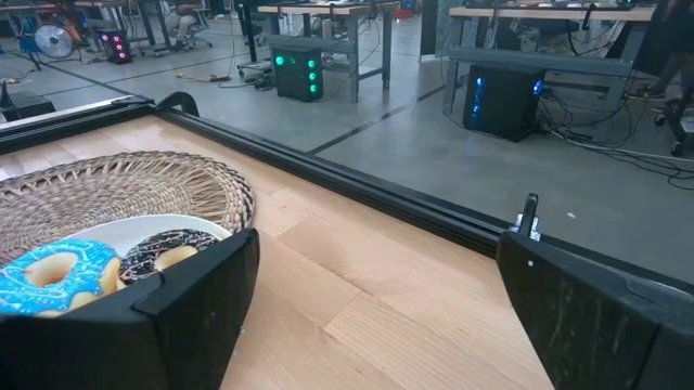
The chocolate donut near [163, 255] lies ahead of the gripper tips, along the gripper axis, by 6 in.
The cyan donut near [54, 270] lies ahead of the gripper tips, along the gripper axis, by 5 in.
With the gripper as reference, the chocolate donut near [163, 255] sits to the left.
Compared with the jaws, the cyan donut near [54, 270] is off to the left.
